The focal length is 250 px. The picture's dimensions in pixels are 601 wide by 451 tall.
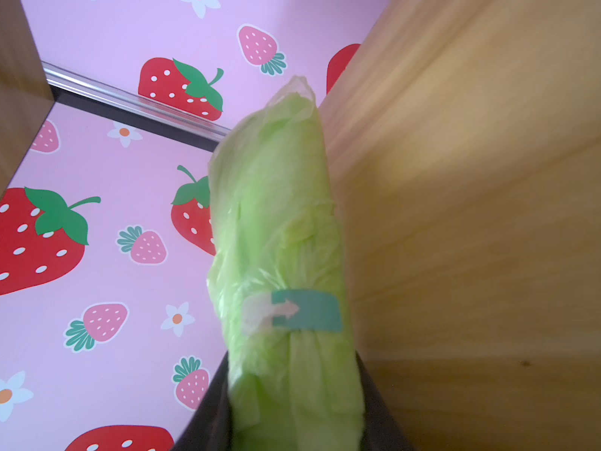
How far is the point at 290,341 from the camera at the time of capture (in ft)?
0.216

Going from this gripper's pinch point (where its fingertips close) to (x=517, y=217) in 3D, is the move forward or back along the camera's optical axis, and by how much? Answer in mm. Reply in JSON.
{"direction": "back", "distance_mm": 32}

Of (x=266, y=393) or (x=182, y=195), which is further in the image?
(x=182, y=195)

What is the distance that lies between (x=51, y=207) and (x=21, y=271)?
112mm

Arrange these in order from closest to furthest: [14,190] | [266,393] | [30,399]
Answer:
[266,393], [30,399], [14,190]

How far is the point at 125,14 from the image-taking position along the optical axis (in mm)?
381

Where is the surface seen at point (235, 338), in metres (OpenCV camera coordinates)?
(-0.018, 0.030, 0.071)

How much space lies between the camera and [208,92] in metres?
0.520

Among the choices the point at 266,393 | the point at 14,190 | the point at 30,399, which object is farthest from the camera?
the point at 14,190

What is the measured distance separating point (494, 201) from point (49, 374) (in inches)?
24.90

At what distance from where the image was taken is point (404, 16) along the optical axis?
0.111 meters

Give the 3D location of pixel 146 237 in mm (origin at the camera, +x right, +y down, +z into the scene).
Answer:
(-325, 23, 518)

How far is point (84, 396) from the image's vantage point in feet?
1.402

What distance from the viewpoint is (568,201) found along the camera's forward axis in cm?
5.6

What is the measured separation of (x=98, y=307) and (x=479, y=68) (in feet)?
1.987

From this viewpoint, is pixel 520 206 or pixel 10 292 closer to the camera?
pixel 520 206

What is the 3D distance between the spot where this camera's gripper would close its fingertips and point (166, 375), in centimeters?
52.5

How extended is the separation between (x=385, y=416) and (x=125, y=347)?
56.3 centimetres

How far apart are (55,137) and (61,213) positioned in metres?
0.145

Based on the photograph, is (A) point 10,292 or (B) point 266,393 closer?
(B) point 266,393

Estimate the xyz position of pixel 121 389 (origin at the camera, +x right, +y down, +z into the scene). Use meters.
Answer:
(-0.329, 0.279, 0.453)

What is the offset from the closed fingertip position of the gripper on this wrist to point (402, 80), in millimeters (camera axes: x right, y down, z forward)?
(45, -105, 9)

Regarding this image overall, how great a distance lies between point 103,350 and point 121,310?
2.64 inches

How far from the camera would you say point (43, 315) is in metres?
0.420

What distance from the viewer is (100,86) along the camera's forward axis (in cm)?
50.1

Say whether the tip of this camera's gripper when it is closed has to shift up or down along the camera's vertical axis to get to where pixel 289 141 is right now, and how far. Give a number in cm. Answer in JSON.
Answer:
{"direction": "up", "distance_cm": 7.7}

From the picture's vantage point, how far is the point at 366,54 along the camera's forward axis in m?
0.135
